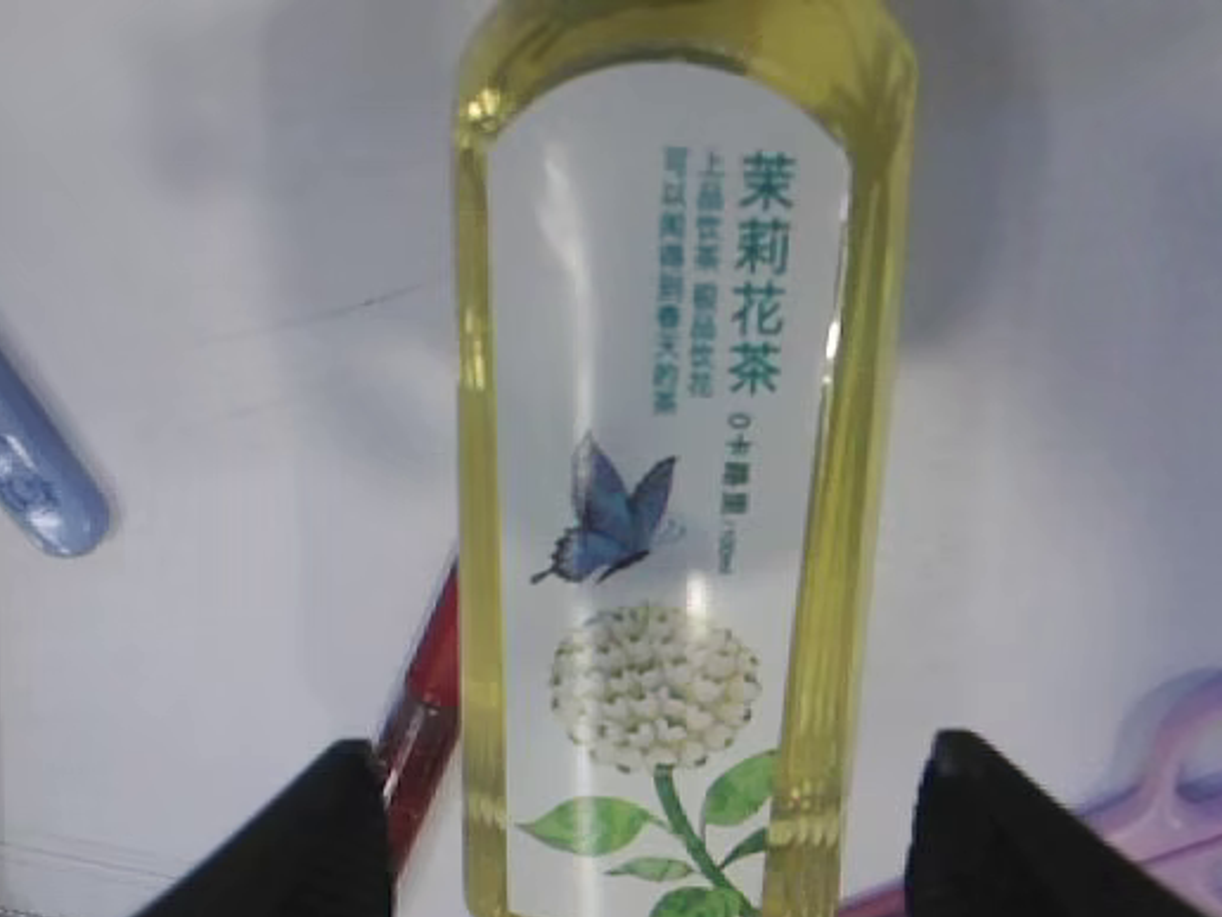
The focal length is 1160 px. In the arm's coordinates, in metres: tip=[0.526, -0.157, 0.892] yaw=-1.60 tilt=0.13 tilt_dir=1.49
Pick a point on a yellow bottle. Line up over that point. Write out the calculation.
Yellow bottle: at (683, 167)
Spot straight below the gripper: (671, 614)
Offset right in the image ≈ 0.000 m
Offset up in the image ≈ 0.056 m
Image right, in the arm's axes = (cos(yaw), sin(yaw)) = (cos(-1.60), sin(-1.60)) = (-0.029, -1.000)
Image up, in the arm's axes = (-sin(yaw), cos(yaw)) = (1.000, -0.029)
Move = offset right × image right + offset up × image up = 0.000 × (-0.029, -1.000) + 0.056 × (1.000, -0.029) = (0.056, -0.002) m
Goal = tip + move = (0.526, -0.157) + (0.056, -0.002) = (0.582, -0.159) m
Distance to move = √(0.056² + (-0.002)²) = 0.056 m
Already lined up (within 0.02 m)? 0.056 ≥ 0.02, so no
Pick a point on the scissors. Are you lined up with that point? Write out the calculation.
Scissors: at (1187, 828)
Spot straight below the gripper: (671, 614)
Offset right in the image ≈ 0.093 m
Offset up in the image ≈ -0.067 m
Image right, in the arm's axes = (cos(yaw), sin(yaw)) = (cos(-1.60), sin(-1.60)) = (-0.029, -1.000)
Image up, in the arm's axes = (-sin(yaw), cos(yaw)) = (1.000, -0.029)
Move = offset right × image right + offset up × image up = 0.093 × (-0.029, -1.000) + (-0.067) × (1.000, -0.029) = (-0.070, -0.091) m
Goal = tip + move = (0.526, -0.157) + (-0.070, -0.091) = (0.456, -0.248) m
Distance to move = √((-0.070)² + (-0.091)²) = 0.115 m
Lined up (within 0.02 m)? 0.115 ≥ 0.02, so no
